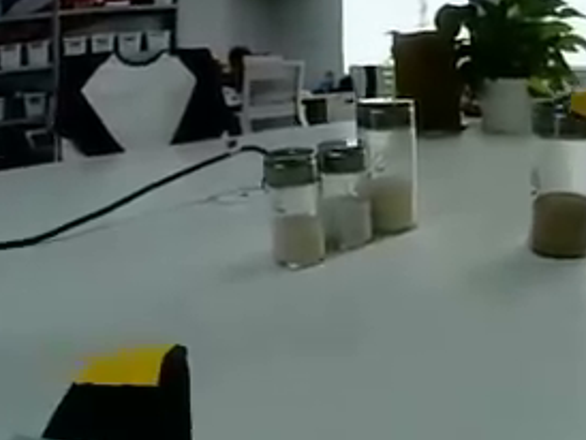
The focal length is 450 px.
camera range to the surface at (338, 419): 19.3 centimeters.
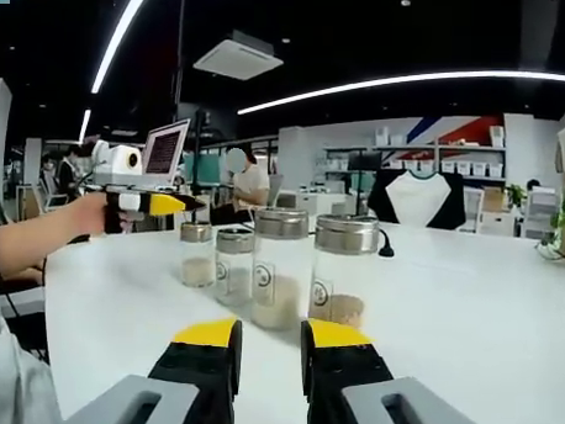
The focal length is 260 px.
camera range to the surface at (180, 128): 85.8 centimeters.
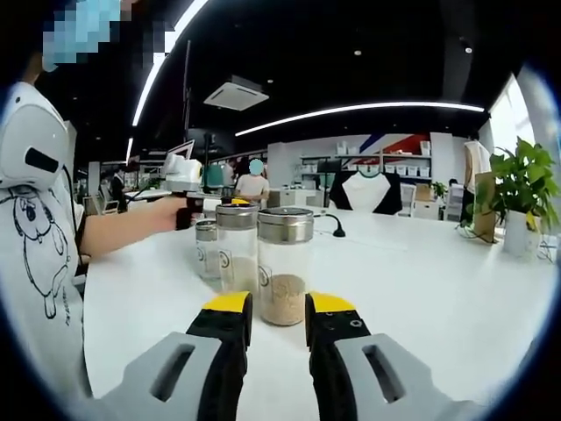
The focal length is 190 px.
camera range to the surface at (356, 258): 36.3 centimeters.
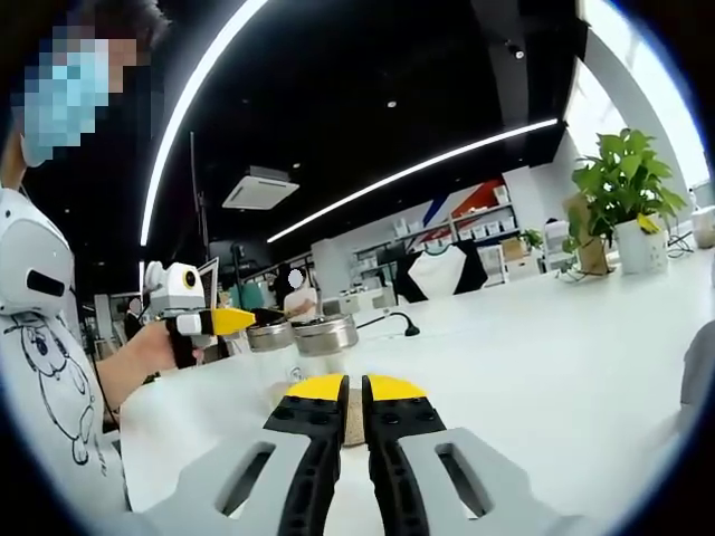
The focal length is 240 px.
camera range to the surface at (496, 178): 441.1 centimeters.
